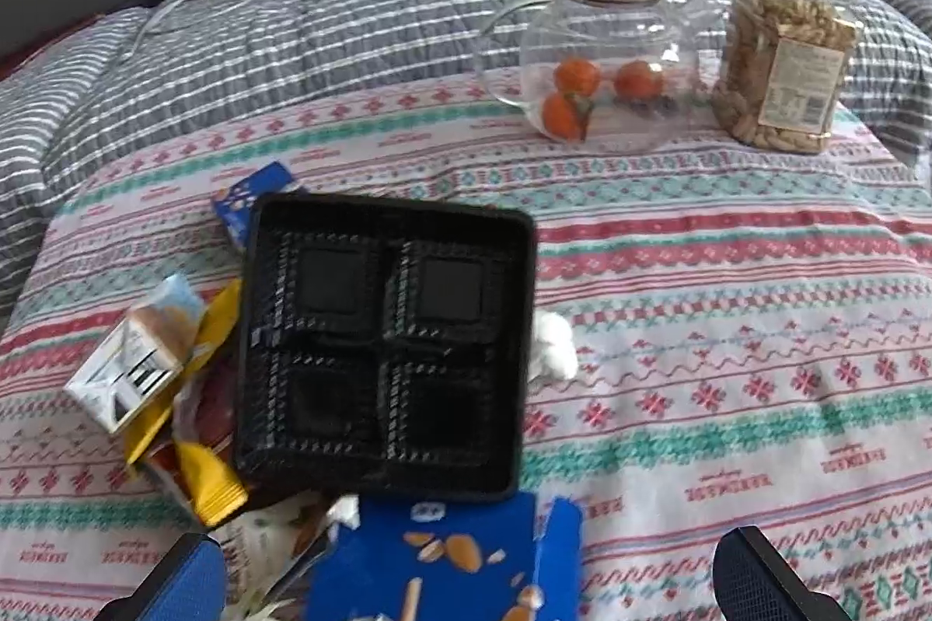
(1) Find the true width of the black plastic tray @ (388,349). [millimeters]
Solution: 116 millimeters
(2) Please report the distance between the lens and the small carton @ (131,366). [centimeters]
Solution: 20.7 centimeters
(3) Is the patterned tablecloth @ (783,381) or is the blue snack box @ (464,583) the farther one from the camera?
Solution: the patterned tablecloth
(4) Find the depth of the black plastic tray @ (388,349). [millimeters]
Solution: 224 millimeters
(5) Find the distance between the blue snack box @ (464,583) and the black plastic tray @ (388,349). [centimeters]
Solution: 9.6 centimeters
